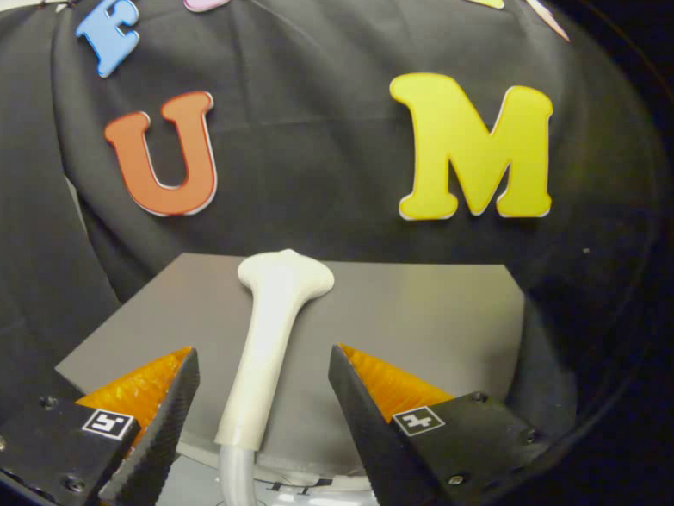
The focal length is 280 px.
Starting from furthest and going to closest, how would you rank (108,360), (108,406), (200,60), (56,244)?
(56,244) → (200,60) → (108,360) → (108,406)

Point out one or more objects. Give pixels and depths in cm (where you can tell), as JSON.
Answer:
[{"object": "grey table", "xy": [430, 316], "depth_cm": 23.6}, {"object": "garment steamer", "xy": [272, 342]}]

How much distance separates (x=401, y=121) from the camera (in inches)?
16.43

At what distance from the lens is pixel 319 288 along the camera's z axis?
25.4cm

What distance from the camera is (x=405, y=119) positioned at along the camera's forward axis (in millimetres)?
416

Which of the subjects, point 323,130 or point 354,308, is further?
point 323,130

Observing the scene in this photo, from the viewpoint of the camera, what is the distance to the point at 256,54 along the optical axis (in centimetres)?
33.8

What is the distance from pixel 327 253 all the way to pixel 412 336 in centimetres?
34.6

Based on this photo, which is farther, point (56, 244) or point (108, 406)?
point (56, 244)

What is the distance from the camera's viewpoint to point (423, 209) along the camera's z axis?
490 millimetres

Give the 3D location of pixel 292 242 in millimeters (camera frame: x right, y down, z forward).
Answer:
(-86, -23, 529)

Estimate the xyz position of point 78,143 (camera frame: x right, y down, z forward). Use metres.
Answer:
(-0.557, -0.289, 0.365)

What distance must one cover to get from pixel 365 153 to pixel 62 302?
769 mm

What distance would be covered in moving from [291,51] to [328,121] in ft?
0.534

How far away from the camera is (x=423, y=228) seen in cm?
51.4

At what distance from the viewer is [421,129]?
415 millimetres

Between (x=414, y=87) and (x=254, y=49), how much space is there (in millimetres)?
282

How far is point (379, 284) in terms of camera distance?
28.2 cm
